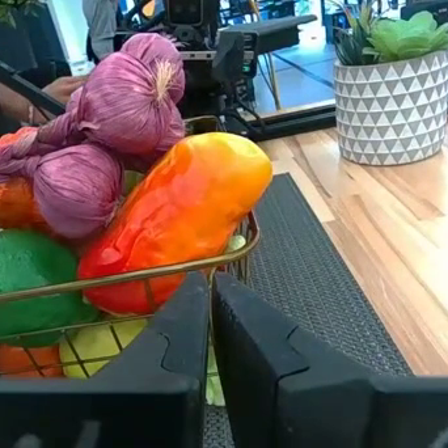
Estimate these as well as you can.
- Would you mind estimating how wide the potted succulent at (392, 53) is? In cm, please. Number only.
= 13.0
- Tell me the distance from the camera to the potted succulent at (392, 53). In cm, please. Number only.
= 48.6
